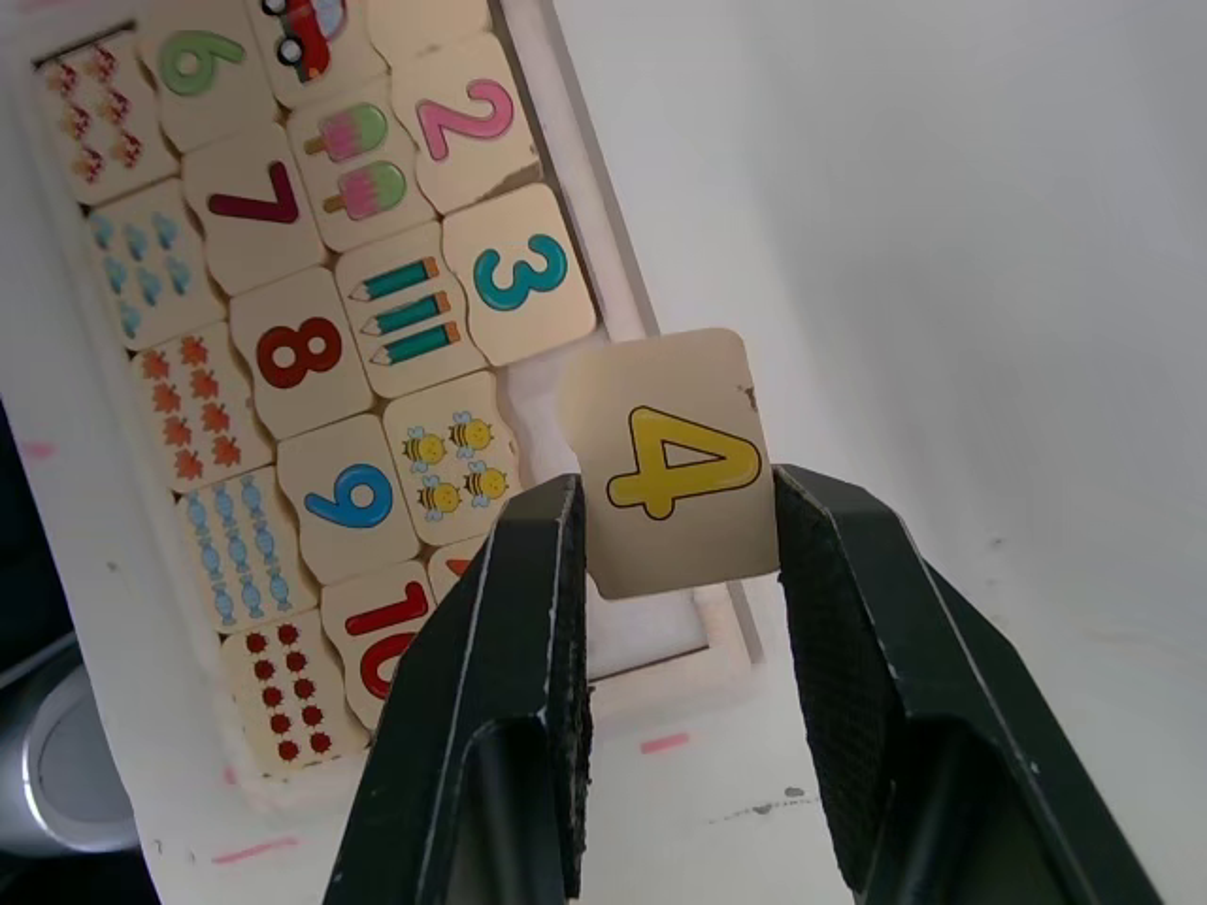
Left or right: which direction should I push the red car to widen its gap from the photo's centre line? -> left
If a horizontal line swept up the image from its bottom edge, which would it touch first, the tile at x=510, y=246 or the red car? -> the tile
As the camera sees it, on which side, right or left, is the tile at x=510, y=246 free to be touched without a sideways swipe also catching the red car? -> right
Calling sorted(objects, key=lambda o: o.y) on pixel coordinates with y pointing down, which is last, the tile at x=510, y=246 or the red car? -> the tile
